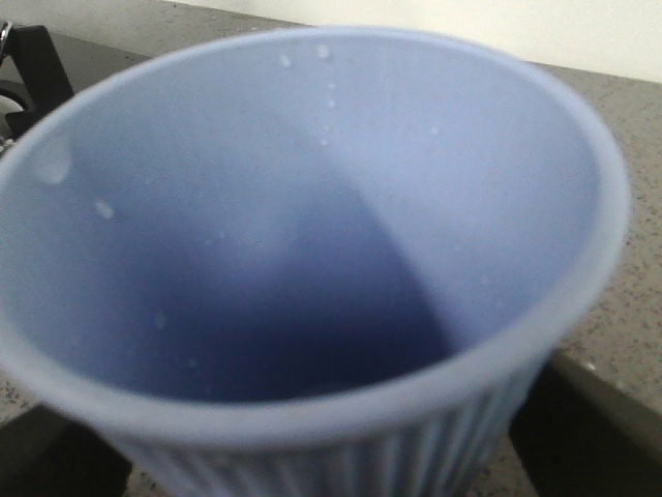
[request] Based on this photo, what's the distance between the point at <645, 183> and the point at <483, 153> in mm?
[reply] Approximately 183 millimetres
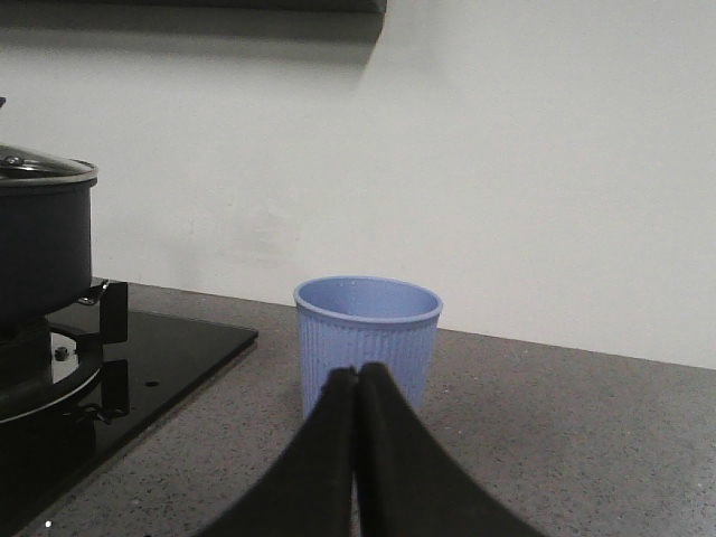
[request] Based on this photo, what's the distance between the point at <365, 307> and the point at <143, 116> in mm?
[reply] Approximately 409 millimetres
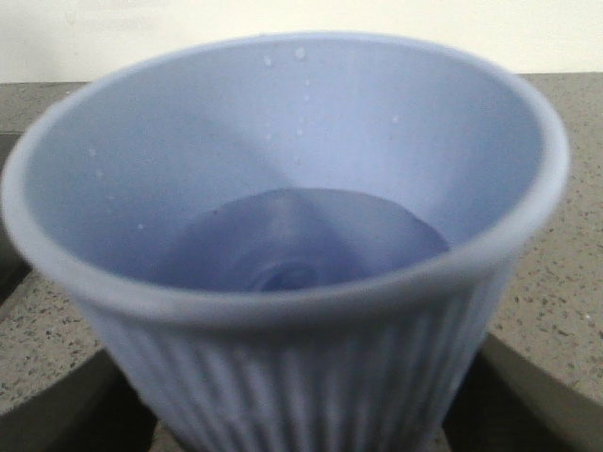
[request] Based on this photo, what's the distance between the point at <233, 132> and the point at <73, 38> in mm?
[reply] Approximately 342 millimetres
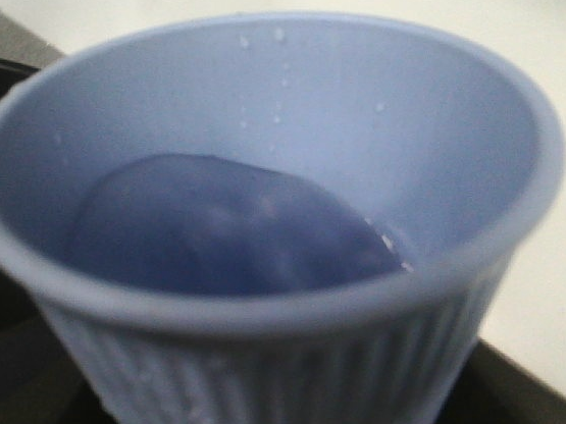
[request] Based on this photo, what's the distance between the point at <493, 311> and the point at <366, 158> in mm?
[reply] Approximately 338 millimetres
